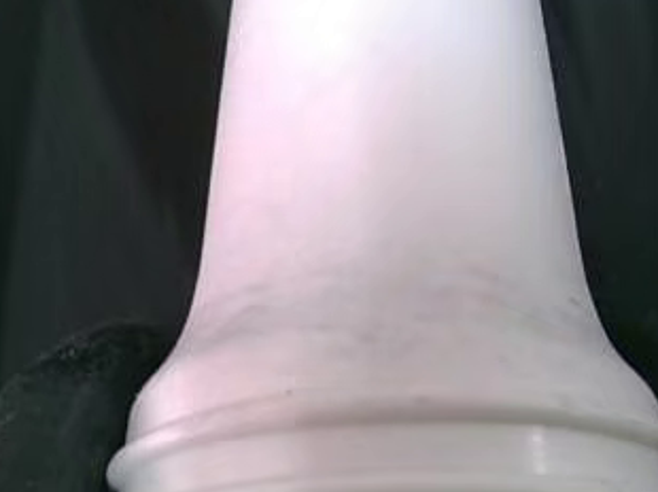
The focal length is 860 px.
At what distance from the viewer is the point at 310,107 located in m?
0.075

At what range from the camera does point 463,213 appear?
0.228 feet

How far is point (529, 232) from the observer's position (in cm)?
7.2

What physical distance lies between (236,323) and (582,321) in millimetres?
29

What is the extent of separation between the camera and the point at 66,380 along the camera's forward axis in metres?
0.071

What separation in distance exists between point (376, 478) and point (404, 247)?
19 mm

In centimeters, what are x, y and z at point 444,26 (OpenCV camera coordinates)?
(1.0, -2.0, 7.7)

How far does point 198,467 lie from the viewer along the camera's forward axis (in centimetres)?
6.0

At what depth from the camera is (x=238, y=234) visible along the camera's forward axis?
0.244 feet

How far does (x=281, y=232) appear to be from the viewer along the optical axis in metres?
0.071

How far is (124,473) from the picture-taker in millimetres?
64

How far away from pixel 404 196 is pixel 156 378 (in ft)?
0.082

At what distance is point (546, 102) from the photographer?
0.271 feet

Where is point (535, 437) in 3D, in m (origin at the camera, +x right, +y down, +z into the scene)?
(0.014, 0.013, 0.059)

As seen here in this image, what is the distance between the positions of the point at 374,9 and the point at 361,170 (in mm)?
17

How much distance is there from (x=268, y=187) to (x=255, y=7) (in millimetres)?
22

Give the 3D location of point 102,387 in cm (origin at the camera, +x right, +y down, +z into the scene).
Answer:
(-1.9, 1.2, 7.1)

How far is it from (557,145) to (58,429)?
0.052 meters
